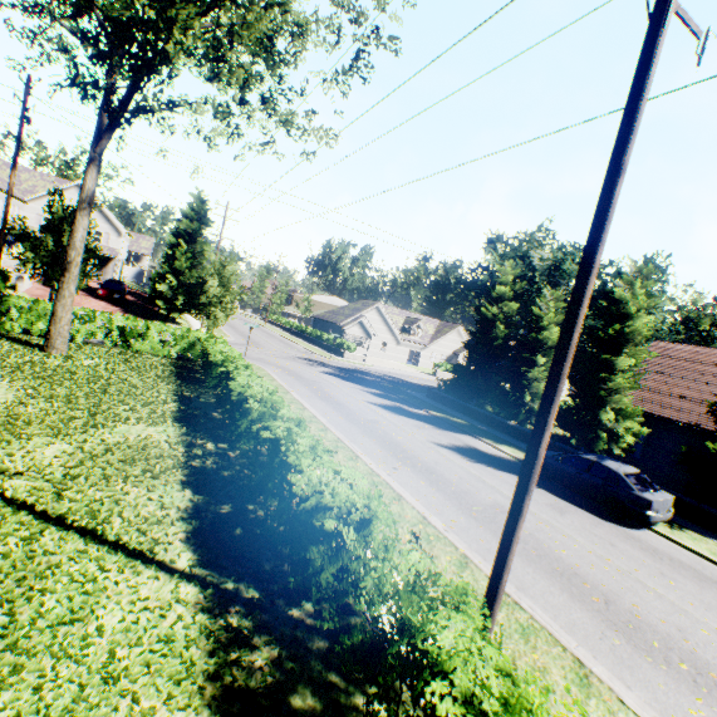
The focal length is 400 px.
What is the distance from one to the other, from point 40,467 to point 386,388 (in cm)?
2300

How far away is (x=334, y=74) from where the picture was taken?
19785 mm

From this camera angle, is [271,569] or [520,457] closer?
[271,569]

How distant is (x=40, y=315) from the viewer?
1915 cm

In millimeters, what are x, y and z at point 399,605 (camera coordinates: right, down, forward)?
(435, 2565, 4162)

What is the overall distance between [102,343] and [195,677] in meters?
20.5

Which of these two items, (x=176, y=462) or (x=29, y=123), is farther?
(x=29, y=123)

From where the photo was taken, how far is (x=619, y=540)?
11739mm

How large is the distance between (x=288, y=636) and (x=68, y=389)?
11536 mm

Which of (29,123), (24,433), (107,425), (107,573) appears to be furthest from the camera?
(29,123)

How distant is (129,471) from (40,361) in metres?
10.1

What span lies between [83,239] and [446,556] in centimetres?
1822

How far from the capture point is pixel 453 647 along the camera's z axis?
380 centimetres

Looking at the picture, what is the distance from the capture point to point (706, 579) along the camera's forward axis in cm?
1052

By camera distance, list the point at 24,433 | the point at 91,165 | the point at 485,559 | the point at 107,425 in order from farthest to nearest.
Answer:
the point at 91,165
the point at 107,425
the point at 24,433
the point at 485,559

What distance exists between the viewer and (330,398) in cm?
2179

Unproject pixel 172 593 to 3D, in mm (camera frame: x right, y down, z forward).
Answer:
(-2642, 3354, 5793)

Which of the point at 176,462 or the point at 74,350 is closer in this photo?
the point at 176,462

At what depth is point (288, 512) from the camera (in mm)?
6991

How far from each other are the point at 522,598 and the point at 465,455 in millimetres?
9362

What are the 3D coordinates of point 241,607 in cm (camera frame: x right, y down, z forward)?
(-168, 360, 585)

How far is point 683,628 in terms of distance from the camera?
7971 millimetres

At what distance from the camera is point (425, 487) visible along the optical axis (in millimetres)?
12206
